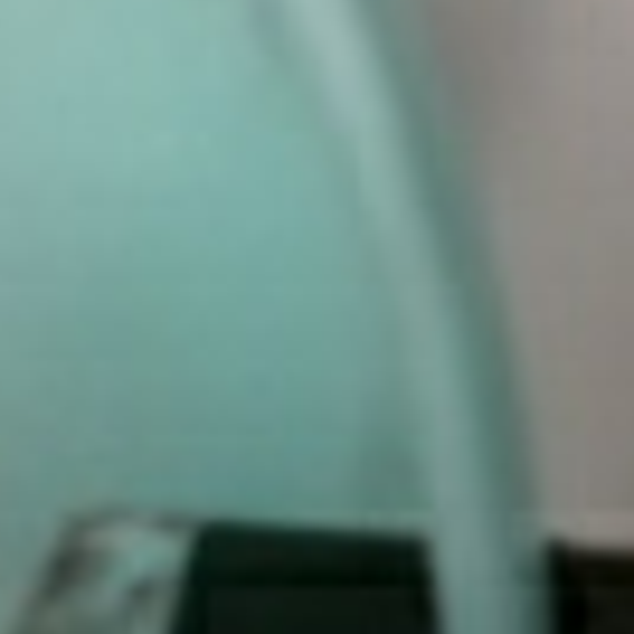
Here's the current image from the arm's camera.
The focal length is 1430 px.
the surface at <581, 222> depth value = 28.1 centimetres.
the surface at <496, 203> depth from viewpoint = 28.3 centimetres.
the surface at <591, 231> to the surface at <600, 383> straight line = 3.1 centimetres.
